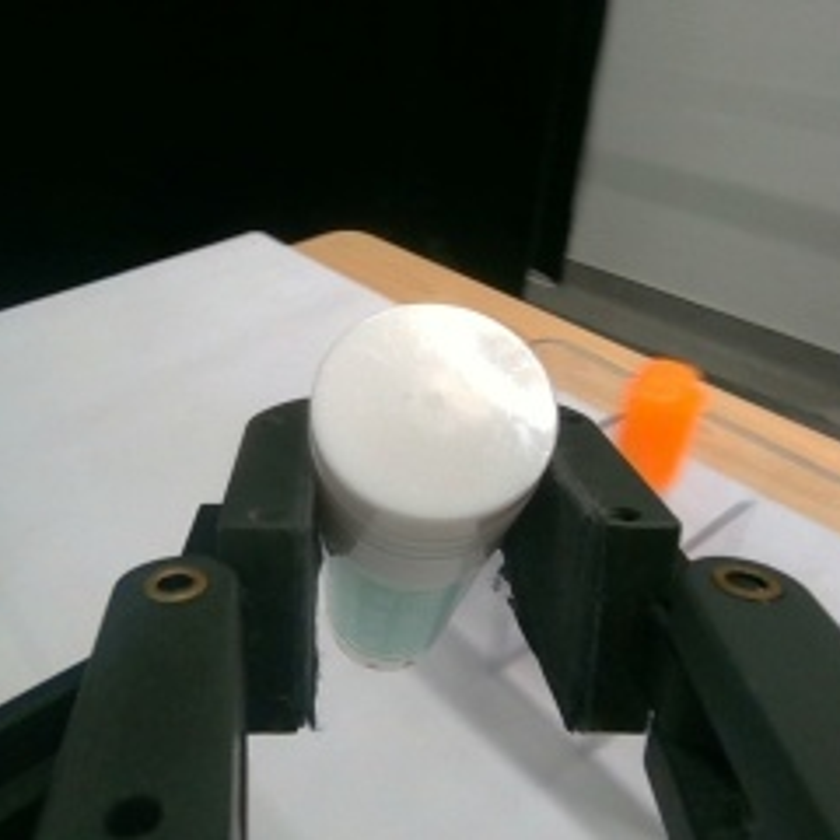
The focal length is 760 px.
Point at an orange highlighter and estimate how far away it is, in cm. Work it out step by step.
Location: (663, 393)
Opposite edges: (623, 410), (692, 435)
Span in pixels = sqrt((692 - 623)**2 + (435 - 410)**2) = 73 px
Physical span ~ 2.2 cm
Depth = focal length * physical span / span in pixels = 760 * 2.2 / 73 = 22.9 cm
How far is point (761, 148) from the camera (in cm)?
146.3
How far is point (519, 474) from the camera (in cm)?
8.3
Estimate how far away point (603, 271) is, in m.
1.871
